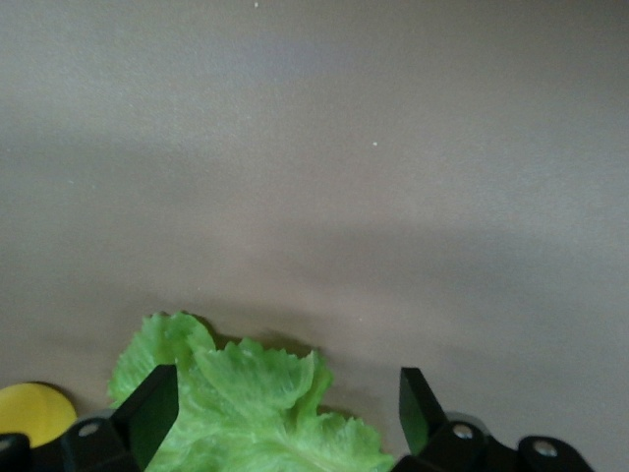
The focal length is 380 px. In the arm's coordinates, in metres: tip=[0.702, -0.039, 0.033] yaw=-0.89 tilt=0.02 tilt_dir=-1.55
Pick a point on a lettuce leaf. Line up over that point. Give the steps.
Lettuce leaf: at (250, 397)
Going straight down, the gripper lands at: (293, 359)
Offset right in the picture ≈ -0.021 m
Offset up in the picture ≈ -0.016 m
Picture right, in the arm's axes = (cos(yaw), sin(yaw)) = (cos(-0.89), sin(-0.89)) = (0.629, -0.777)
Picture up, in the arm's axes = (-sin(yaw), cos(yaw)) = (0.777, 0.629)
Move = offset right * picture right + offset up * picture up = -0.021 * (0.629, -0.777) + (-0.016) * (0.777, 0.629) = (-0.026, 0.006) m
Target = tip + move = (0.702, -0.039) + (-0.026, 0.006) = (0.676, -0.033) m
Distance to move = sqrt((-0.026)^2 + 0.006^2) = 0.027 m
Lined up to begin with (within 0.02 m)? 0.027 >= 0.02, so no
